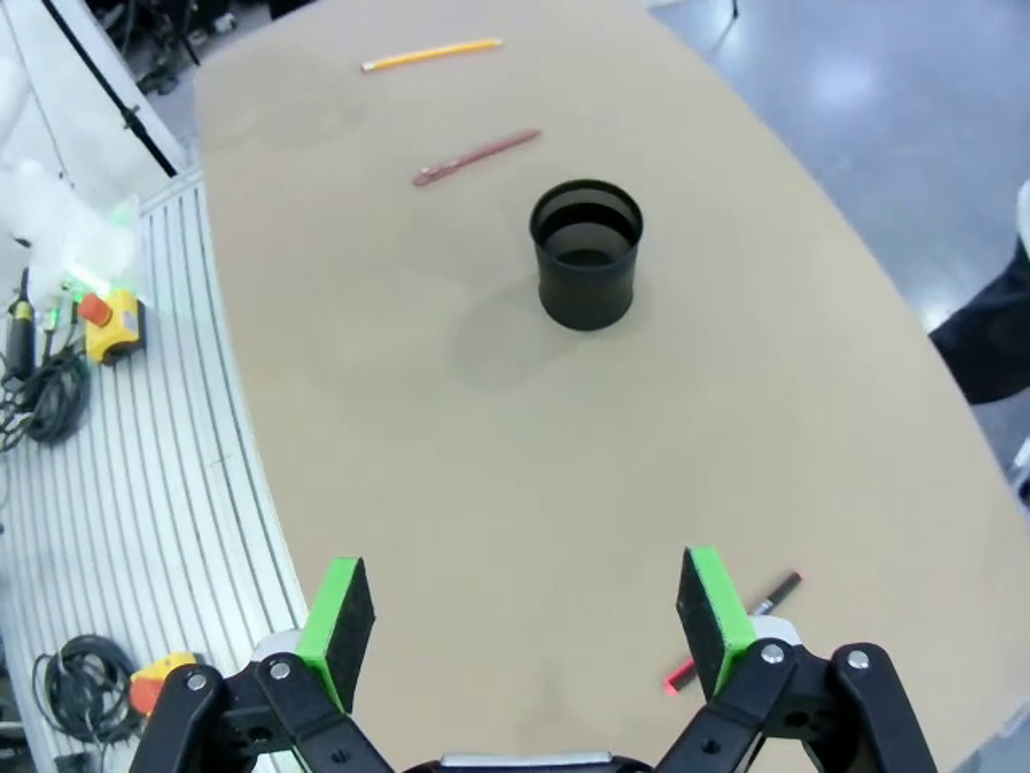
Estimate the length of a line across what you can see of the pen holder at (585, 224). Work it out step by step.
Physical size: about 12.1 cm
Edges: (585, 181), (585, 329)
Size in the image = 329 - 181 = 148 px
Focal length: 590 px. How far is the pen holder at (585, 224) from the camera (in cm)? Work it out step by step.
Depth = focal length * physical size / size in the image = 590 * 12.1 / 148 = 48.2 cm
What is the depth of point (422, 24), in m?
0.66
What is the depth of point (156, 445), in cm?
64.9
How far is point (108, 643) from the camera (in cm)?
54.7
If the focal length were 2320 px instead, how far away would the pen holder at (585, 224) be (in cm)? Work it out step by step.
Depth = focal length * physical size / size in the image = 2320 * 12.1 / 148 = 189.7 cm
